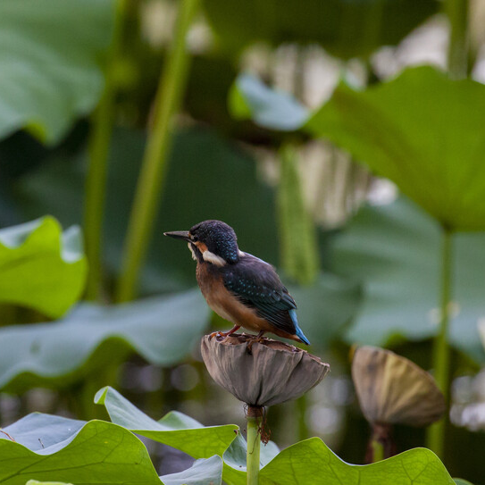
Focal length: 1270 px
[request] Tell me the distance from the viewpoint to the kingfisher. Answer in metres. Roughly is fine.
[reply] 0.94 m
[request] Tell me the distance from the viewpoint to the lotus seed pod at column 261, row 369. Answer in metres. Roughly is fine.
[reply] 0.93 m
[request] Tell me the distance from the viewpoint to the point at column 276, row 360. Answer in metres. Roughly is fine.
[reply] 0.93 m
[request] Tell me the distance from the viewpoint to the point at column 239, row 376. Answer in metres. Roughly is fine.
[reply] 0.94 m
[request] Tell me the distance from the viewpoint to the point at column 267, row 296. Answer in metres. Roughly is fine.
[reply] 0.95 m
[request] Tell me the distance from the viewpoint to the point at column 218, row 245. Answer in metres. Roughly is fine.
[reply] 0.96 m
